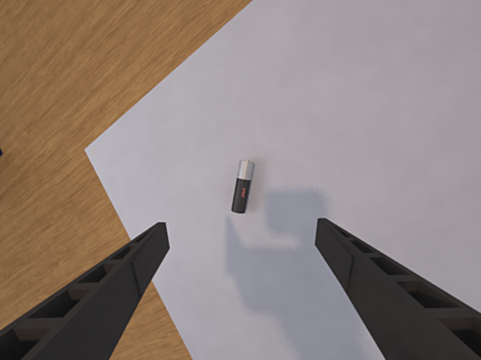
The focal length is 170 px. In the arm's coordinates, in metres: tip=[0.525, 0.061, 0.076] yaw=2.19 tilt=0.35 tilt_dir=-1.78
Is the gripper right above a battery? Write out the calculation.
Battery: pixel (242, 186)
Going straight down, the gripper lands at: (264, 199)
Gap right in the image ≈ -0.024 m
Gap up in the image ≈ 0.020 m
Image right, in the arm's axes = (cos(yaw), sin(yaw)) = (cos(2.19), sin(2.19)) = (-0.580, 0.814)
Image up, in the arm's axes = (-sin(yaw), cos(yaw)) = (-0.814, -0.580)
Move = gap right · image right + gap up · image up = -0.024 · (-0.580, 0.814) + 0.020 · (-0.814, -0.580) = (-0.002, -0.031) m
Goal = tip + move = (0.525, 0.061) + (-0.002, -0.031) = (0.523, 0.030) m
Distance to move = √((-0.002)² + (-0.031)²) = 0.031 m
Lined up (within 0.02 m)? 0.031 ≥ 0.02, so no
